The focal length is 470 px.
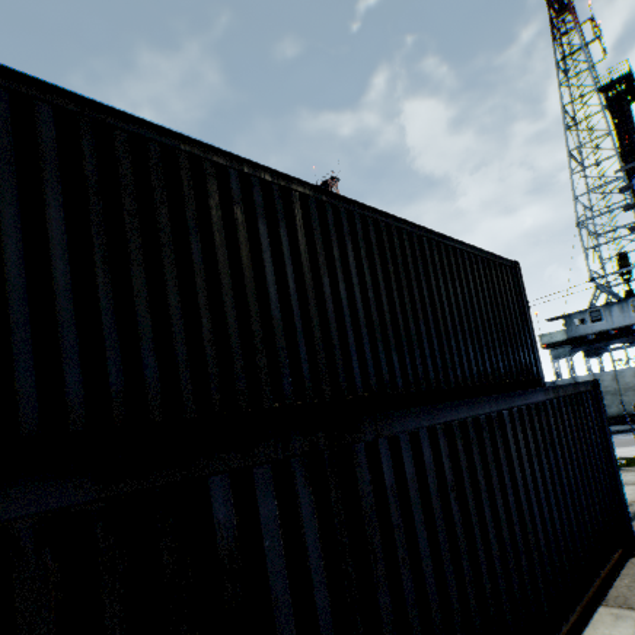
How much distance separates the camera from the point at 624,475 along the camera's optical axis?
43.8ft

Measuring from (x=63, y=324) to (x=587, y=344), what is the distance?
41693 millimetres

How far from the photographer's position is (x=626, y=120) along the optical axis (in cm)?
3698

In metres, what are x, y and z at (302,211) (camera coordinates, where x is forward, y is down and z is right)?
(5.93, -1.25, -0.17)

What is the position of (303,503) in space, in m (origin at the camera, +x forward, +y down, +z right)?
(2.80, 1.17, -0.08)

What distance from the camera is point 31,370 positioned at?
330 centimetres

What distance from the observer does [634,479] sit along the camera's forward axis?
12.6 meters

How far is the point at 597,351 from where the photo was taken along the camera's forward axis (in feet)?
136

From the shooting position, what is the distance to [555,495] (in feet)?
18.8

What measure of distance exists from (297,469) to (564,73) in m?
50.3

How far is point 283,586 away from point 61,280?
107 inches

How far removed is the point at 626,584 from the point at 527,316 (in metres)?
5.86

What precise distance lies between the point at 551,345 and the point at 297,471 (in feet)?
119

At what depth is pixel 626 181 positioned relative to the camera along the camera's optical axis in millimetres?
35471

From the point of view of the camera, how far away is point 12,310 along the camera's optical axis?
132 inches

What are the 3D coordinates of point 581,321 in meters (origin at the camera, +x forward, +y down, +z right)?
(32.73, 0.44, 18.91)

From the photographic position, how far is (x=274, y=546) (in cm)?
256
